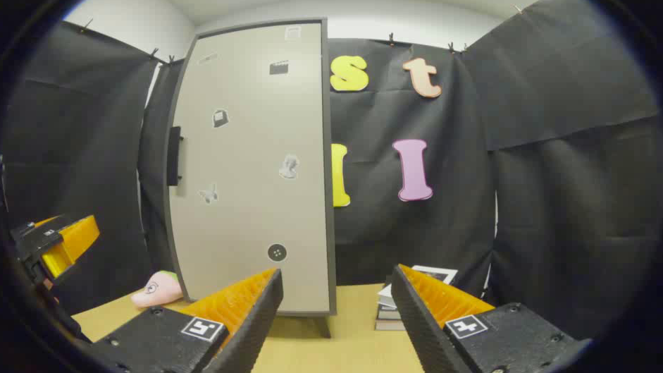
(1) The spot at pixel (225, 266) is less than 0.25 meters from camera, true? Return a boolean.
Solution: False
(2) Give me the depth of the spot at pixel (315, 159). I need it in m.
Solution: 0.442
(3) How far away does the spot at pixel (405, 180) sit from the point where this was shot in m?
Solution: 1.058
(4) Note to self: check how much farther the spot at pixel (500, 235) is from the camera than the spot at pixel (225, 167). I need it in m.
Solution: 0.359
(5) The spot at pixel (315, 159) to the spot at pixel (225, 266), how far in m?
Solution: 0.337
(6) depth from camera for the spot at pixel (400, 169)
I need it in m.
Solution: 1.069
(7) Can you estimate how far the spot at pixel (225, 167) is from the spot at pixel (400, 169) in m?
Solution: 0.846
